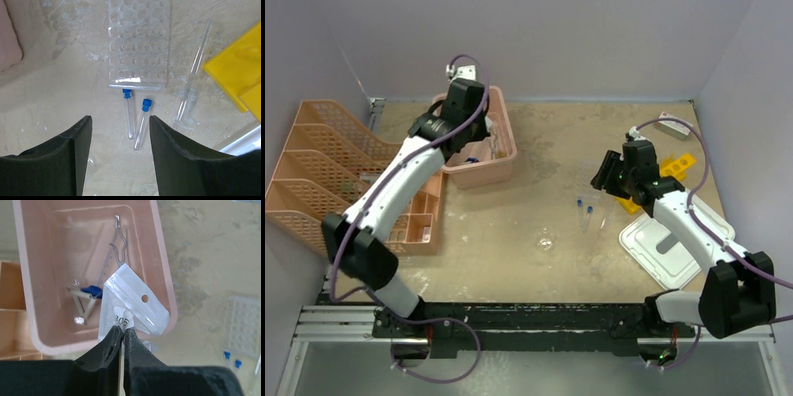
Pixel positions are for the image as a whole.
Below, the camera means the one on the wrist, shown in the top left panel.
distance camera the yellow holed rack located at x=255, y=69 206 mm
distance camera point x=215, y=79 227 mm
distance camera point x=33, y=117 359 mm
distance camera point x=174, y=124 262 mm
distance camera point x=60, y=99 327 mm
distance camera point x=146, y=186 293 mm
